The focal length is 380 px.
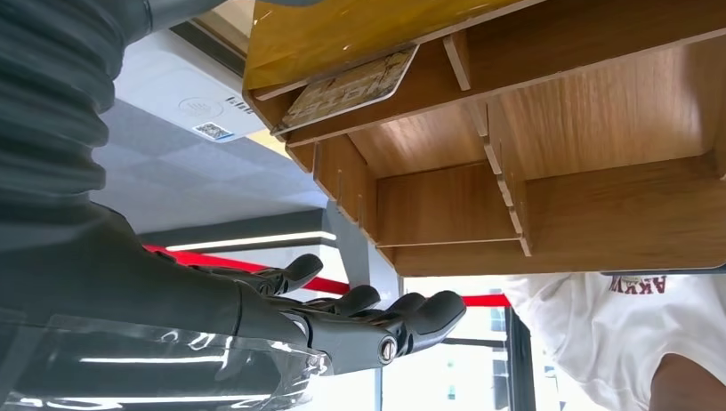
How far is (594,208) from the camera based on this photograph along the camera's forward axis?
0.767 ft

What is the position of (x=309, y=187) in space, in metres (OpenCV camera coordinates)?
(-0.391, -0.133, 2.797)

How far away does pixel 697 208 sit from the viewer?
207 millimetres

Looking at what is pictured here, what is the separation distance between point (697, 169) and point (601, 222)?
2.19 inches

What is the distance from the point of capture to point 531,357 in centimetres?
295.0

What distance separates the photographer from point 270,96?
0.626 feet

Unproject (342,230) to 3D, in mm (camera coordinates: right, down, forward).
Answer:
(-72, 91, 1385)

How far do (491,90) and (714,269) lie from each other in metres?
0.159

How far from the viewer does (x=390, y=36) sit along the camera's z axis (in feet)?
0.503

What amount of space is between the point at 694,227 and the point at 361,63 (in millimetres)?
199

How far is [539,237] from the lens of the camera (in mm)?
246

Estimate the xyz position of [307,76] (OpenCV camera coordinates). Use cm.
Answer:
(-2.5, -5.9, 17.6)

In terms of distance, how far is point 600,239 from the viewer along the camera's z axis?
8.95 inches

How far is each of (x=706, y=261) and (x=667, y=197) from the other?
0.128 ft

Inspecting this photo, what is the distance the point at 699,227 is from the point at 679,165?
37 millimetres

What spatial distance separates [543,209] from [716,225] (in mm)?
85

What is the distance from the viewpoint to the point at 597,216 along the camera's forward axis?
0.232 meters

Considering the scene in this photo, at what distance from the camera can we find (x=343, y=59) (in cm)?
16.4
